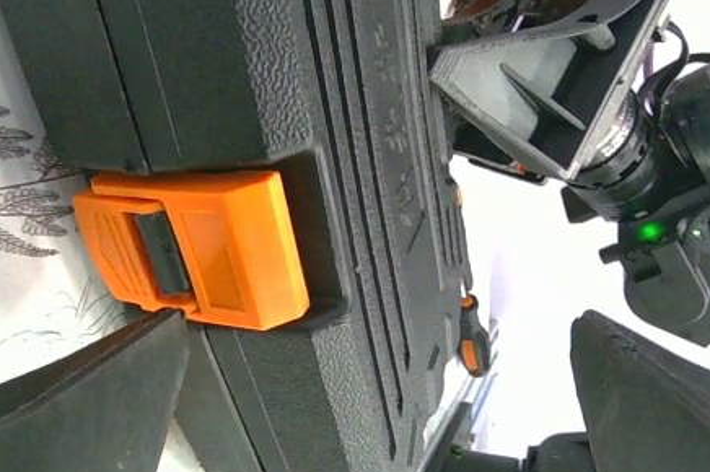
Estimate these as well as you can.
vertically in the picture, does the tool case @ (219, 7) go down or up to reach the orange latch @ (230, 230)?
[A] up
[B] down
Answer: B
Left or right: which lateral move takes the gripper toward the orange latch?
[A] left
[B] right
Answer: A
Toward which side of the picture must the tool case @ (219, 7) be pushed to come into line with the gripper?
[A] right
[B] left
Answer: A
